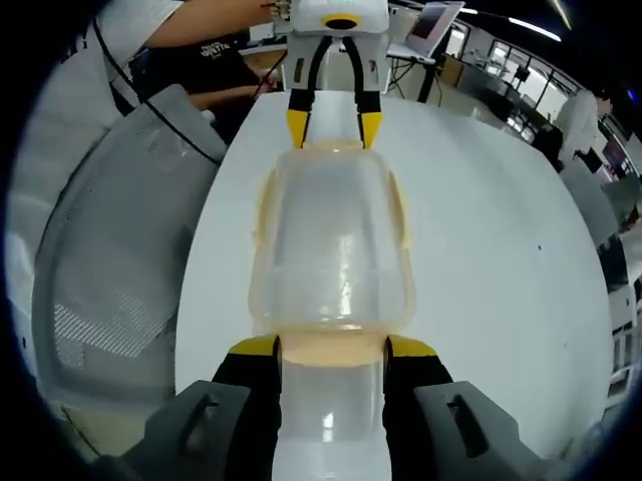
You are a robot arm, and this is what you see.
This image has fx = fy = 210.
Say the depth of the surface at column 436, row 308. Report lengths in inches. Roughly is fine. 8 inches, roughly.
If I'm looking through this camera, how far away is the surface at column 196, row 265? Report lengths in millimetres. 222 millimetres or so.
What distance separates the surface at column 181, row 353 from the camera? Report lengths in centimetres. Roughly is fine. 17 centimetres, roughly.
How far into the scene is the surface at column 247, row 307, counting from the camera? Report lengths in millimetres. Maybe 203 millimetres.
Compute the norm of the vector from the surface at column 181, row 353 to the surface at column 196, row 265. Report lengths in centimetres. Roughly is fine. That's roughly 11 centimetres.
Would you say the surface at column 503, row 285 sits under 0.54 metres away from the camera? yep
